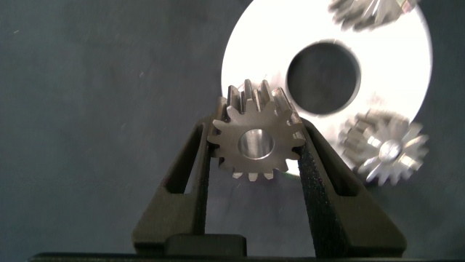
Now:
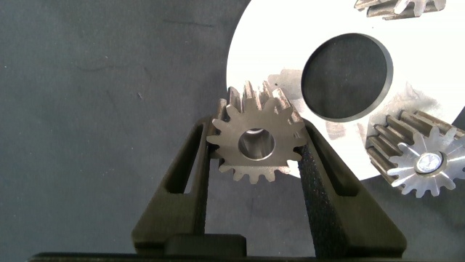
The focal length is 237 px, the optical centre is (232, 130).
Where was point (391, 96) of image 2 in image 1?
[360, 97]
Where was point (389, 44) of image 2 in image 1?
[358, 54]
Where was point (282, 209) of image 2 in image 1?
[263, 202]
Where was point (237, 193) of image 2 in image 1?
[221, 183]
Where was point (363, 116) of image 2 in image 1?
[338, 112]
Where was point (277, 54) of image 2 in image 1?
[268, 52]
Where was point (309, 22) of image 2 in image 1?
[295, 29]
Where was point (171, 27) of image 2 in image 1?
[179, 21]
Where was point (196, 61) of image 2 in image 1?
[197, 53]
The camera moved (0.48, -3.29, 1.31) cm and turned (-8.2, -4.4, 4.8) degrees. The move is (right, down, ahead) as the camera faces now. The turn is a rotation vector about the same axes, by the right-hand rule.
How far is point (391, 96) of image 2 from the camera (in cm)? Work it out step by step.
Match in image 1: (360, 97)
Lens distortion: small
Without the rotation = (360, 97) rotated by (8.2, 4.4, -4.8) degrees = (385, 47)
Disparity in y = 47 − 96 = -49 px
Pixels from centre = 47 − 130 = -83 px
Depth = (focal length × move down − pixels from centre × move ahead) / disparity = (237 × (-3.29) − (-83) × 1.31) / (-49) = (-779.73 − (-108.73)) / (-49) = -671 / (-49) = 13.7 cm
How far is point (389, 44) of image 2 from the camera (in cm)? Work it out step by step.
Match in image 1: (358, 54)
Lens distortion: small
Without the rotation = (358, 54) rotated by (8.2, 4.4, -4.8) degrees = (382, -3)
Disparity in y = -3 − 44 = -47 px
Pixels from centre = -3 − 130 = -133 px
Depth = (focal length × move down − pixels from centre × move ahead) / disparity = (237 × (-3.29) − (-133) × 1.31) / (-47) = (-779.73 − (-174.23)) / (-47) = -605.5 / (-47) = 12.9 cm
